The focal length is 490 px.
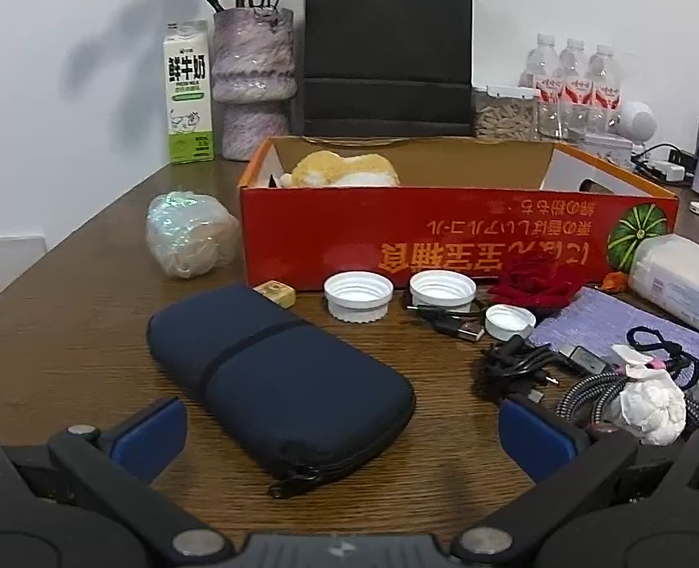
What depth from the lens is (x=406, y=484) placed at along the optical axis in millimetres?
182

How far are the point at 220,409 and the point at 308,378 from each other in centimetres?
4.0

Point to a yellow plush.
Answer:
[342,169]

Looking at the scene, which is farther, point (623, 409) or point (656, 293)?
point (656, 293)

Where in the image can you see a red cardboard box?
(454, 238)

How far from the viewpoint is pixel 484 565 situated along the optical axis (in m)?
0.06

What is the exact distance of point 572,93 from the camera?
75.3 centimetres

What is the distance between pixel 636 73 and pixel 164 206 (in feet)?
2.94

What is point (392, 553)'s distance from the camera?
58mm

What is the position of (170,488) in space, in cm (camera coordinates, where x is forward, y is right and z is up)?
(17.6, -7.1, -8.2)

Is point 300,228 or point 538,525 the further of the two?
point 300,228

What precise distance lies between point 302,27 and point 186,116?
0.24 meters

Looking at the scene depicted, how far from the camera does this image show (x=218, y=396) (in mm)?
197

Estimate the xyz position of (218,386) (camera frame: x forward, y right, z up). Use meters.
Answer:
(0.199, -0.055, -0.043)

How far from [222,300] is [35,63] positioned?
34.18 inches

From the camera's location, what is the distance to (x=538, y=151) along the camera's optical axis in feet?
1.73

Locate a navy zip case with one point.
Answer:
(275, 383)

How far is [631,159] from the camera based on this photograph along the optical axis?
2.594ft

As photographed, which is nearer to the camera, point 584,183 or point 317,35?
point 584,183

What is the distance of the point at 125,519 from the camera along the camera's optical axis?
6.3 centimetres
